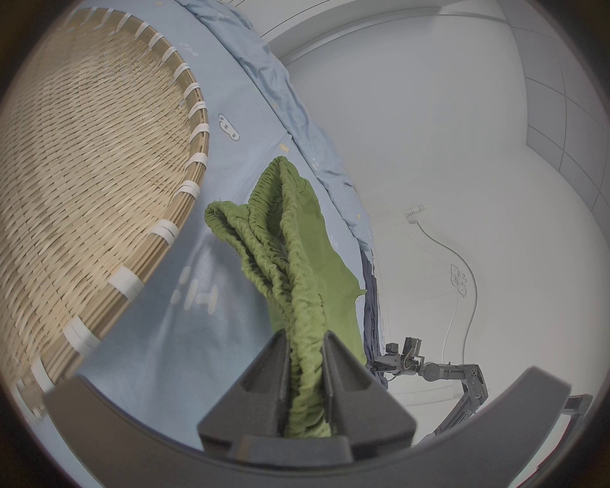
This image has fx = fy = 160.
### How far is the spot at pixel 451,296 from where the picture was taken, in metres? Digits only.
0.77

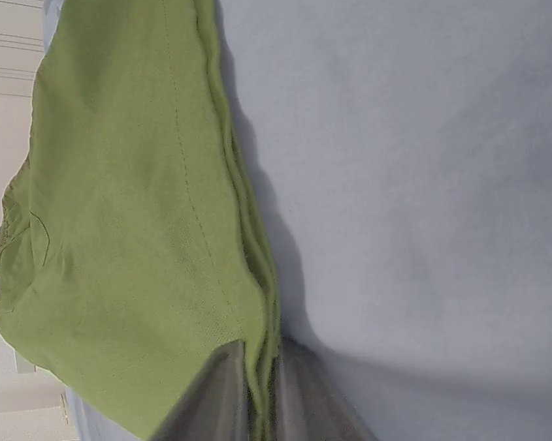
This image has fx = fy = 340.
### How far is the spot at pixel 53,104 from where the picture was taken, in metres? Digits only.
0.18

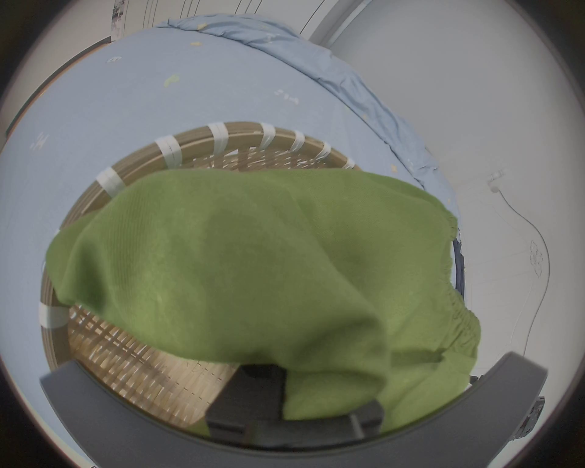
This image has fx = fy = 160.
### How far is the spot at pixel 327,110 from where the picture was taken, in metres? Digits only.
0.30

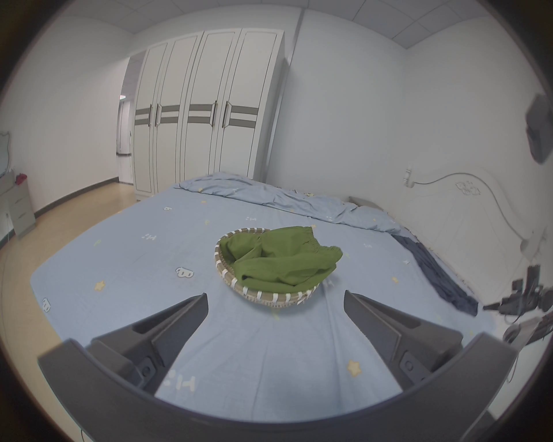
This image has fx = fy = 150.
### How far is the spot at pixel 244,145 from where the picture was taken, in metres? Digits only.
1.25

